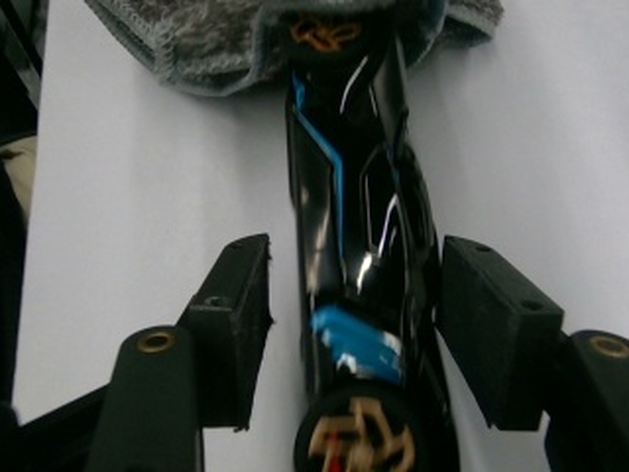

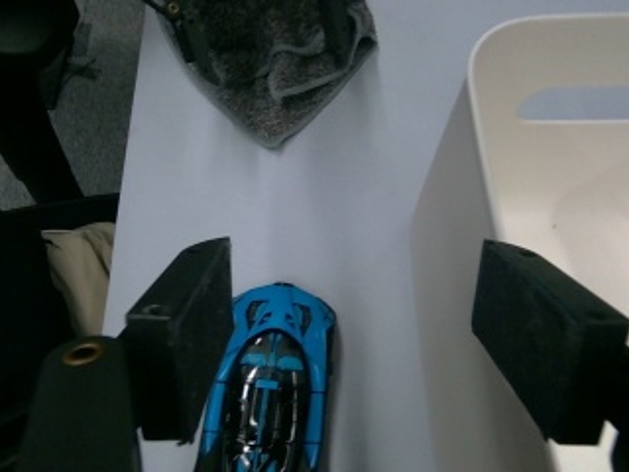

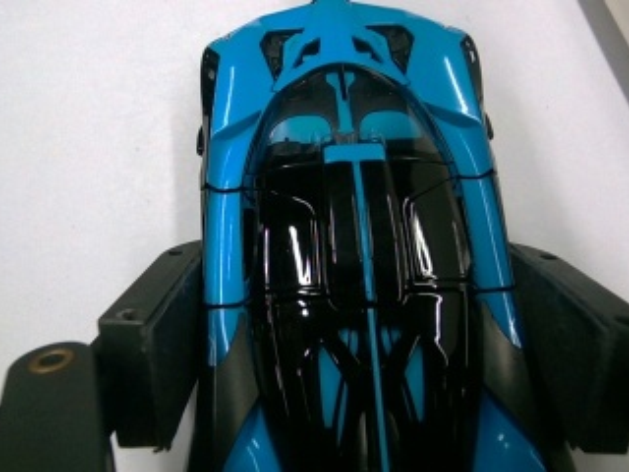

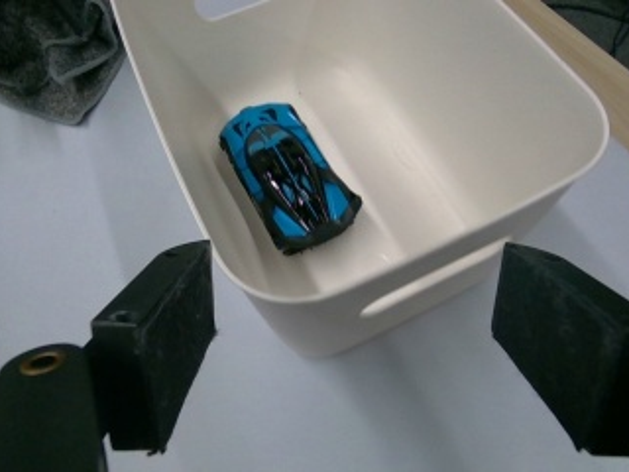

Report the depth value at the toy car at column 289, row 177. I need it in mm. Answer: About 312 mm.
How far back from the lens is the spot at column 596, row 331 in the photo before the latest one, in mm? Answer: About 63 mm.
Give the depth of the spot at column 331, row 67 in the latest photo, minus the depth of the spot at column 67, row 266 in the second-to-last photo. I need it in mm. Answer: 289 mm.
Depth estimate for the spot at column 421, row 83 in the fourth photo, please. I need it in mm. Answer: About 328 mm.
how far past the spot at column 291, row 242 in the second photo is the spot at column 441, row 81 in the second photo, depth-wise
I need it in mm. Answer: About 64 mm.
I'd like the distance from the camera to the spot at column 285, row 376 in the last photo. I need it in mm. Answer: About 288 mm.
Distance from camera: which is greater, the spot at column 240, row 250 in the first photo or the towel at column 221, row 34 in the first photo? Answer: The towel at column 221, row 34 in the first photo.
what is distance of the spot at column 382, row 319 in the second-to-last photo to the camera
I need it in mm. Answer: About 70 mm.
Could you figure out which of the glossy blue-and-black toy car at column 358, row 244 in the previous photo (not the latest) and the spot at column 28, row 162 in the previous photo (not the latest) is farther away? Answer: The spot at column 28, row 162 in the previous photo (not the latest).
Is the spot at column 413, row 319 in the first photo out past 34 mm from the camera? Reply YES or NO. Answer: YES.
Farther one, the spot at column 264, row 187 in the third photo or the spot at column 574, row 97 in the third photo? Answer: The spot at column 574, row 97 in the third photo.
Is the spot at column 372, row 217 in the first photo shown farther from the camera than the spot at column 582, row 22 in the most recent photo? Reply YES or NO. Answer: NO.
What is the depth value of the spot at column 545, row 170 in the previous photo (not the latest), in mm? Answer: About 121 mm.
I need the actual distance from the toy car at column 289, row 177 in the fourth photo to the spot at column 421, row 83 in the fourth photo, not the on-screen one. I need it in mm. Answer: About 126 mm.
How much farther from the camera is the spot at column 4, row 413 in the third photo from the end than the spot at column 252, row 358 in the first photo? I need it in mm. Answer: 205 mm.
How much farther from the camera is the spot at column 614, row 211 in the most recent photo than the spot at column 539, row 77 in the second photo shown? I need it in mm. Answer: 128 mm.
